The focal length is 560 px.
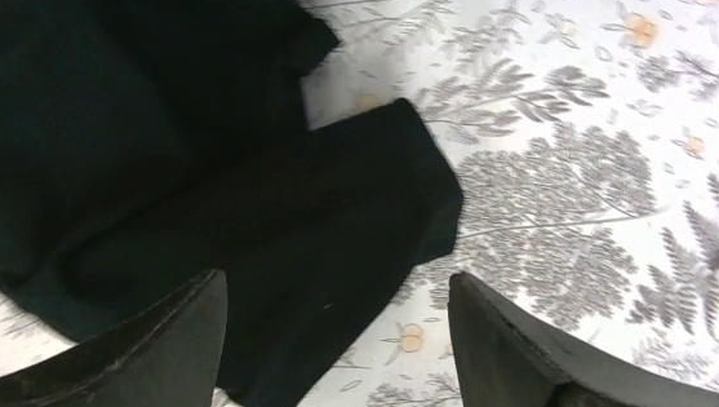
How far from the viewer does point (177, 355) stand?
0.102 metres

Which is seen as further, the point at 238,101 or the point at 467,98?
the point at 467,98

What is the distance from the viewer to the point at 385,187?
0.237m

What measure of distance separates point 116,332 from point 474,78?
22.0cm

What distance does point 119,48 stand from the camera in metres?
0.209

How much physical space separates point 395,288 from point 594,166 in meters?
0.124

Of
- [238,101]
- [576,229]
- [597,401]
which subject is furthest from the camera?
[576,229]

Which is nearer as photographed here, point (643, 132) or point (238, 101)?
point (238, 101)

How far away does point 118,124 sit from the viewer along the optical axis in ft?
0.684

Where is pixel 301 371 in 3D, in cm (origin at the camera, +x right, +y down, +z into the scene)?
(-2.6, 7.5, 24.9)

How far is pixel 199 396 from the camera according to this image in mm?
118

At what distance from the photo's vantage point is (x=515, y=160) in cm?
28.4

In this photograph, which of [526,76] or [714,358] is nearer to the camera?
[526,76]

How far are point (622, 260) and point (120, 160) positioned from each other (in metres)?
0.250

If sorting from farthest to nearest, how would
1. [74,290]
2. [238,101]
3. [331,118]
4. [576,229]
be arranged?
[576,229], [331,118], [238,101], [74,290]

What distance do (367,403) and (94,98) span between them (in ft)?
0.628

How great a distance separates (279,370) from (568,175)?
173 mm

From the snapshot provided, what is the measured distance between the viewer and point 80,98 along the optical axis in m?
0.201

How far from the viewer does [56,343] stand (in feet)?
0.840

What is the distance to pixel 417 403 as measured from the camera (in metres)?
0.288

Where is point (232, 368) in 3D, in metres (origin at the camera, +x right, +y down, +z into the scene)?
(-0.054, 0.071, 0.236)

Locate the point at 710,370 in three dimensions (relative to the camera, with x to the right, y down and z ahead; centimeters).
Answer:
(19.5, 9.3, 31.3)

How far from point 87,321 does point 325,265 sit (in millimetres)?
93
